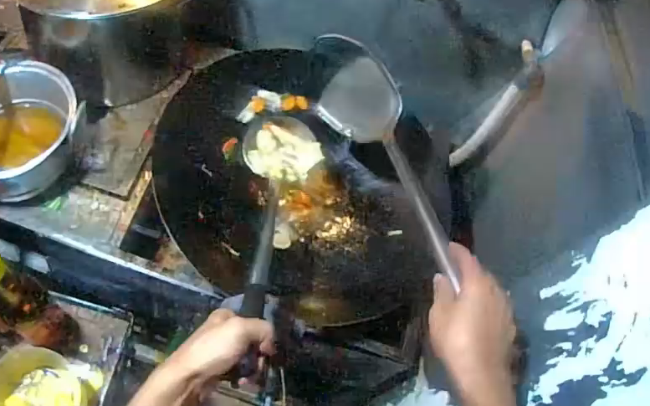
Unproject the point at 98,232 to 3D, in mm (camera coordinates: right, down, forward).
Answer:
(-341, 39, 725)

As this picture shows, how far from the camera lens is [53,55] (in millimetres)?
761

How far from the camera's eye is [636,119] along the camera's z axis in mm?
648

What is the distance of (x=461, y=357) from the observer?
42.9 centimetres

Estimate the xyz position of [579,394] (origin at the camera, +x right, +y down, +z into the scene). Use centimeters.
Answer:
(26.2, 17.4, 44.2)

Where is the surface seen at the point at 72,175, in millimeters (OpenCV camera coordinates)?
(-401, -55, 760)

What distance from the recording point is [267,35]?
3.228ft

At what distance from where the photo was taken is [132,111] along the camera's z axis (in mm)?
863

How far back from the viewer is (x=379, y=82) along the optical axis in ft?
2.366

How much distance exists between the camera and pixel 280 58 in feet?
3.166

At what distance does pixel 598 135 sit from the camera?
72.3 cm

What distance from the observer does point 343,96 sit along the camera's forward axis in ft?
2.496
